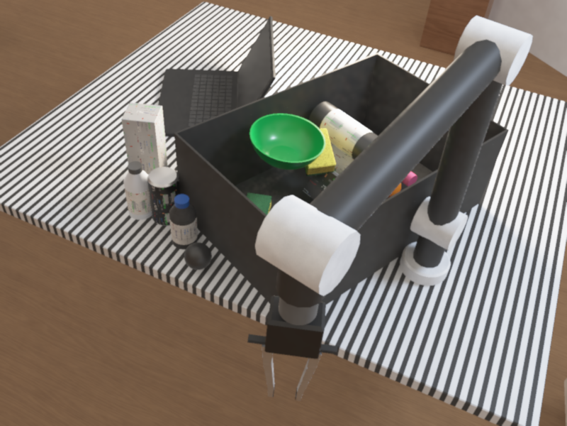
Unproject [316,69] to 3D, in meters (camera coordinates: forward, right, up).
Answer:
(1.832, 0.104, 0.449)

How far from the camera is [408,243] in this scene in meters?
1.274

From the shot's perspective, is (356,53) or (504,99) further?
(356,53)

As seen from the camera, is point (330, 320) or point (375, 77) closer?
point (330, 320)

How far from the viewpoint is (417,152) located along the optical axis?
70.4 cm

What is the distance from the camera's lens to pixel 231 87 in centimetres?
170.3

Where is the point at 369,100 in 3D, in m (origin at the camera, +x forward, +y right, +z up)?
(1.570, 0.232, 0.303)

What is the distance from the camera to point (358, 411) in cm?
190.6

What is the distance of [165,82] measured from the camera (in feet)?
5.590

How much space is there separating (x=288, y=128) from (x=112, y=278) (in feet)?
4.005

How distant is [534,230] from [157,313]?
4.390 feet

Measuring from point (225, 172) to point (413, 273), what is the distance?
0.485 metres

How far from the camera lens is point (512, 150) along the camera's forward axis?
1593mm

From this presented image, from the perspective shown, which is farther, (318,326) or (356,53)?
(356,53)

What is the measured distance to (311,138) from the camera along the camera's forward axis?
50.93 inches

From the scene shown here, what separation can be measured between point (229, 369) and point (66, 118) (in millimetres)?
977

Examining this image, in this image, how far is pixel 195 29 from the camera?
197.2cm
